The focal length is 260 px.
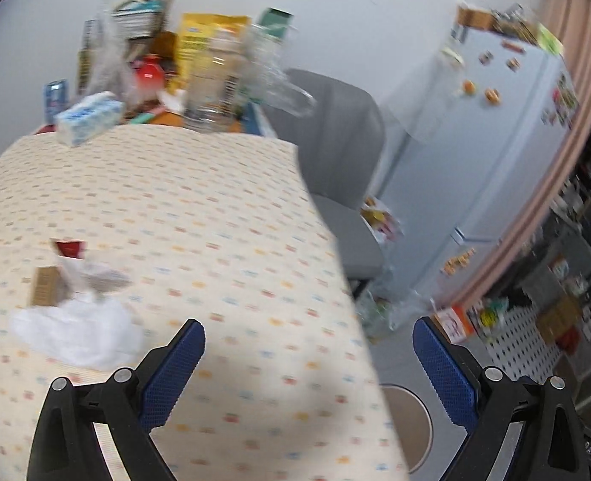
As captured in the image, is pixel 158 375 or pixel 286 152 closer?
pixel 158 375

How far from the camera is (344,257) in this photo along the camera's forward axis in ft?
2.631

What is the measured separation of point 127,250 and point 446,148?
1.120 m

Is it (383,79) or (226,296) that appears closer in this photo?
(226,296)

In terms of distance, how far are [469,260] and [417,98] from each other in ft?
2.583

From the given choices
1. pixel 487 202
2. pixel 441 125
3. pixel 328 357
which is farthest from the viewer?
pixel 441 125

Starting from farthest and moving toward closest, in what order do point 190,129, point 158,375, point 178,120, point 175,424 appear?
point 178,120 > point 190,129 > point 175,424 > point 158,375

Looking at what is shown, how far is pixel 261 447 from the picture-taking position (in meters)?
0.140

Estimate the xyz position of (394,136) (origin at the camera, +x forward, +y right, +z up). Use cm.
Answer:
(112.0, 46.8, 50.1)

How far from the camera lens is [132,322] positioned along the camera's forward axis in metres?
0.174

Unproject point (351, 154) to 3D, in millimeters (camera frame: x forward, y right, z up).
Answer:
(954, 211, 330)

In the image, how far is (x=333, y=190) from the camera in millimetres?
1038

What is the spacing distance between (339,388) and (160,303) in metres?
0.171

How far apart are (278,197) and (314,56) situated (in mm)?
772

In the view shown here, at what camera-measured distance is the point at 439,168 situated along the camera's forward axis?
953 mm

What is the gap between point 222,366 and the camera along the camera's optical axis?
181 millimetres

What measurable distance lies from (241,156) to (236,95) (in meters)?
0.154

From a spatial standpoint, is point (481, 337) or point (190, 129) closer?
point (190, 129)

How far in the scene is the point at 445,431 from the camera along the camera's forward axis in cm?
78.9

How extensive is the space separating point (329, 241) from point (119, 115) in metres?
0.499

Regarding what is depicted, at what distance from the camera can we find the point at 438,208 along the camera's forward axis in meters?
0.978

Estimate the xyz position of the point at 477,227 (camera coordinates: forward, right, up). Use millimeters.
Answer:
(842, 705, 57)

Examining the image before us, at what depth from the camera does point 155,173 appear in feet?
1.124
